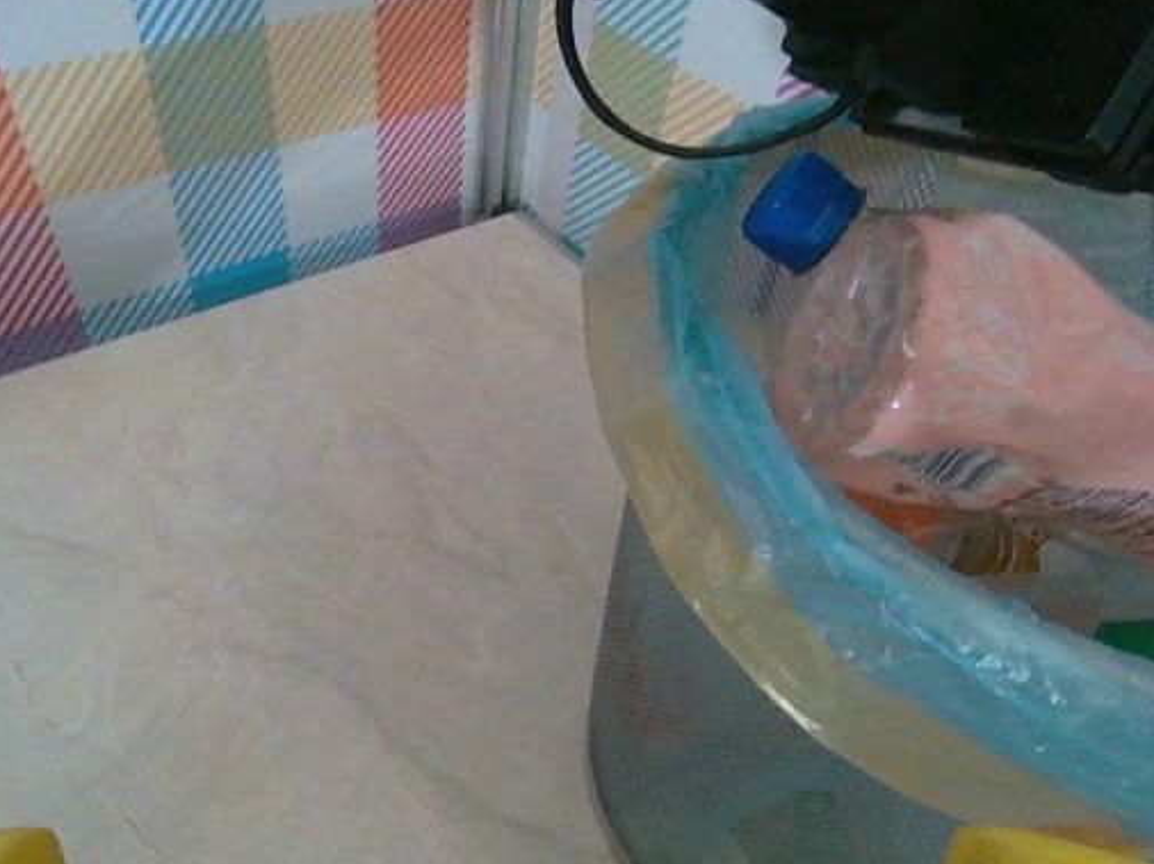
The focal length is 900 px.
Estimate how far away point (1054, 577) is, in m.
0.281
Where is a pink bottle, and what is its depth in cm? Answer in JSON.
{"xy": [949, 365], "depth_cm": 19.5}
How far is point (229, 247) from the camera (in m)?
0.713
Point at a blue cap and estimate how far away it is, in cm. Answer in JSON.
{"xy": [808, 204], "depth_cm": 25.6}
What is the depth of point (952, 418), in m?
0.199
